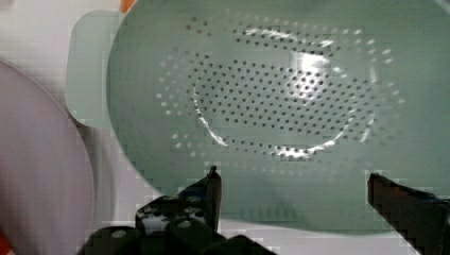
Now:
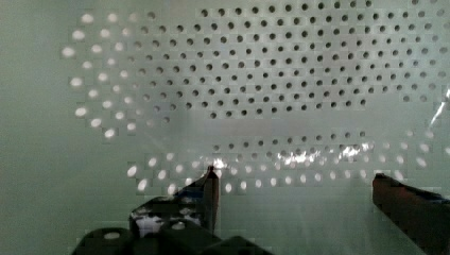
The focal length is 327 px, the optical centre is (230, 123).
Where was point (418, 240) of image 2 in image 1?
on the gripper
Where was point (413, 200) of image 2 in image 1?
on the gripper
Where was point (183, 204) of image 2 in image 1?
on the gripper
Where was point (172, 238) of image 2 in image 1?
on the gripper
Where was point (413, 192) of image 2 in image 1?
on the gripper
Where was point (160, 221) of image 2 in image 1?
on the gripper
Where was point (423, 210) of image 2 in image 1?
on the gripper
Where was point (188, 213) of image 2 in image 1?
on the gripper
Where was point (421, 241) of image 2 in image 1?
on the gripper
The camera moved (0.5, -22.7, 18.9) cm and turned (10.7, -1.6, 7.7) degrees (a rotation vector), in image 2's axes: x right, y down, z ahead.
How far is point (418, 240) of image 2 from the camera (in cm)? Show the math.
Match in image 1: it moves with the camera, so can't triangulate
Depth ≈ 13.2 cm
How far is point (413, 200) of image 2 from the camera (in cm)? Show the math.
Match in image 1: it moves with the camera, so can't triangulate
Depth ≈ 13.6 cm
